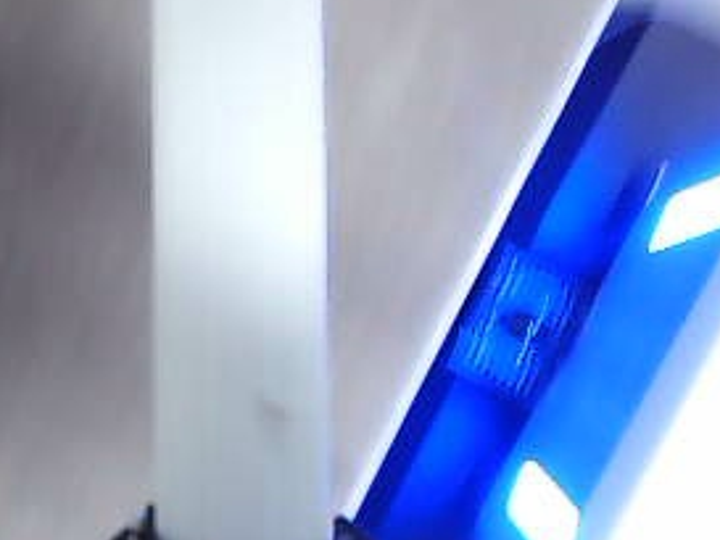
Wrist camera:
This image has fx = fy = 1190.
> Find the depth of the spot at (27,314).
9.3 inches
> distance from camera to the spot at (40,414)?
9.3 inches
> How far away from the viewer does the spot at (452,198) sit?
9.6 inches
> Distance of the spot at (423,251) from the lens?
9.6 inches
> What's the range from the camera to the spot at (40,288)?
9.3 inches
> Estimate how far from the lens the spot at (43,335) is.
9.3 inches
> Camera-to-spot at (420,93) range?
9.6 inches
